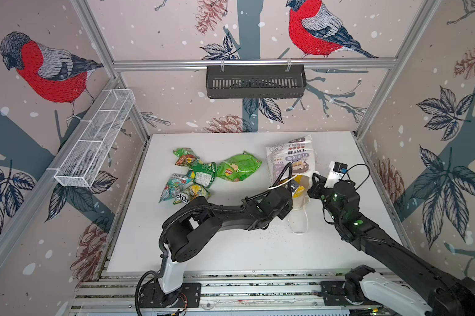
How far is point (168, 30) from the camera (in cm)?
86.9
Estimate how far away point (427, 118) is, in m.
0.79
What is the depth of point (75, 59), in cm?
77.4
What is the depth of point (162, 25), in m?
0.86
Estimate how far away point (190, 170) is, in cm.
102.1
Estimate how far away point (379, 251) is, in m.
0.53
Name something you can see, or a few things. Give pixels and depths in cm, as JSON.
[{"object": "green red snack pack", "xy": [186, 156], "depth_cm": 105.6}, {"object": "colourful candy snack bag", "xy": [172, 187], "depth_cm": 94.9}, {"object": "aluminium frame crossbar", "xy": [341, 63], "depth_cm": 94.8}, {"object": "white wire mesh basket", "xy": [78, 170], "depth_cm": 70.0}, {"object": "aluminium mounting rail", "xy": [258, 291], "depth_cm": 76.1}]
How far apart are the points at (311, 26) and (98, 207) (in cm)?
109.0
